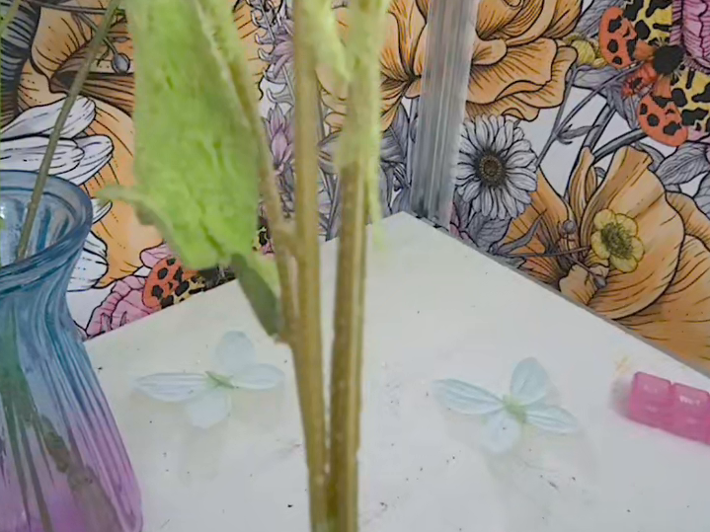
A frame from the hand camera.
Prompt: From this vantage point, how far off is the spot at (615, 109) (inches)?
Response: Close to 25.9 in.

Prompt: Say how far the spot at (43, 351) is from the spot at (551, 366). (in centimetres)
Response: Around 42.1 cm.

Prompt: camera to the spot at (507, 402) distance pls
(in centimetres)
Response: That's 54.7 cm.

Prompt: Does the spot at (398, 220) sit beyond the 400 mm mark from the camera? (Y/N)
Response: Y.

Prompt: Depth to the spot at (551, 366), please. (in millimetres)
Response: 588 mm or so.

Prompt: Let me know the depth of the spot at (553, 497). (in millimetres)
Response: 471 mm.

